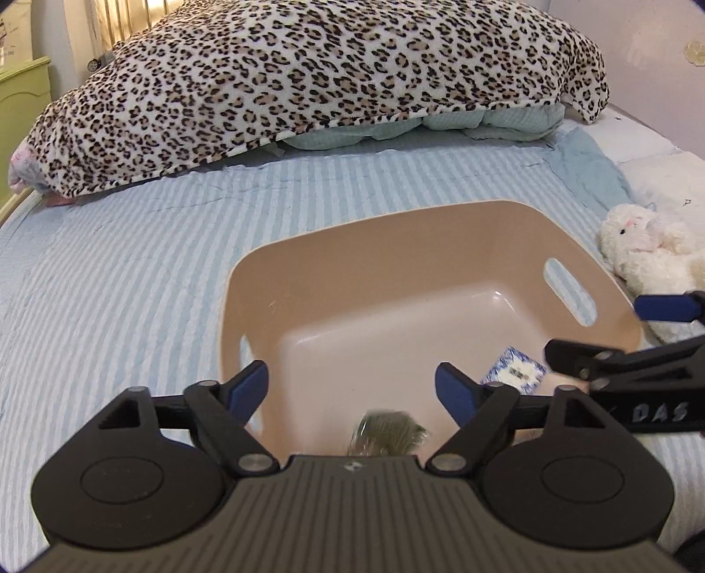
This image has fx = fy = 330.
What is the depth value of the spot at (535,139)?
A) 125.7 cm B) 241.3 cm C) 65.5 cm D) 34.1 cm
C)

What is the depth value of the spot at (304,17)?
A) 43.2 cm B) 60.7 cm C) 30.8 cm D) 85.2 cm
A)

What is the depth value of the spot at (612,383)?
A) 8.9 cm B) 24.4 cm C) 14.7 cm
A)

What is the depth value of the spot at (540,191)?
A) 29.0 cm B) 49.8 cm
B)

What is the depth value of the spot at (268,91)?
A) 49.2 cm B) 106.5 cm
A)

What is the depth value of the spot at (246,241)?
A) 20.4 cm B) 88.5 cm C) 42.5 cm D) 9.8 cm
C)

